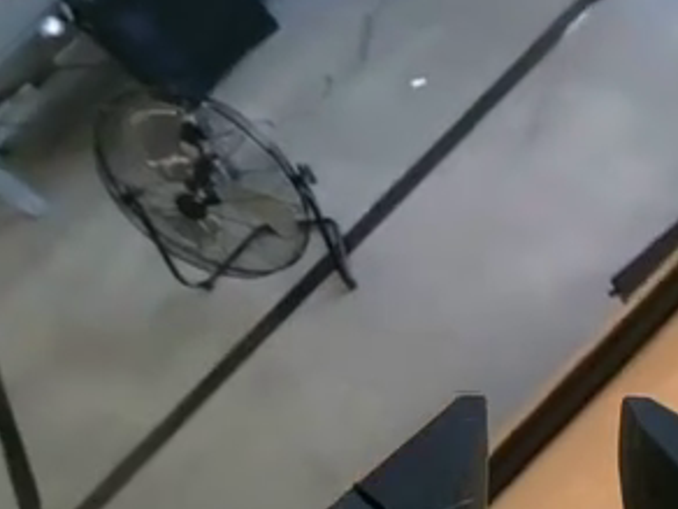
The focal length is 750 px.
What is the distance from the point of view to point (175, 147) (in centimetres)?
185.5

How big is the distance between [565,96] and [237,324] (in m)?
1.045

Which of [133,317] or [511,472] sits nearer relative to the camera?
[511,472]

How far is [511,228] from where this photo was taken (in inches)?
68.28

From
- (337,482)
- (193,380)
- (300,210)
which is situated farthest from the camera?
(193,380)

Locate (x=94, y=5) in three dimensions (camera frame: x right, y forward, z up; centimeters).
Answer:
(-73.0, 252.3, 75.7)

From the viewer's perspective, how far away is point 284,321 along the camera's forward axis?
1988 mm

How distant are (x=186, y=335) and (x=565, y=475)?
5.794 feet

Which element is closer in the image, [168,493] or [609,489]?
[609,489]

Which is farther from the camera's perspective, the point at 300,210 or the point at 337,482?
the point at 300,210

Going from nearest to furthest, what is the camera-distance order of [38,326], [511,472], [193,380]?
[511,472] → [193,380] → [38,326]

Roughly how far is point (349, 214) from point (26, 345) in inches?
47.18

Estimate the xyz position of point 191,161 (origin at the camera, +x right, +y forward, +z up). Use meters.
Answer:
(-0.328, 1.844, 0.211)

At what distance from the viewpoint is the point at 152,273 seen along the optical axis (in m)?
2.421

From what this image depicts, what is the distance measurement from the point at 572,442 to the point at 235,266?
5.292 ft

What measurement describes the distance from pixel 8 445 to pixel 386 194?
1.333 metres

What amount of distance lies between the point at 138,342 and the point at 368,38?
1169mm

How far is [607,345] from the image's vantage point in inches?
20.40

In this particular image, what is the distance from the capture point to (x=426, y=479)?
7.5 cm

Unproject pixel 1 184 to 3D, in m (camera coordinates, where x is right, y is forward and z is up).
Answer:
(-1.166, 2.928, 0.238)

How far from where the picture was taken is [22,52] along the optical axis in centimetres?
295.4

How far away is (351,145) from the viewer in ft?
7.289

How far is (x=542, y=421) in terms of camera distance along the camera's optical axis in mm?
522
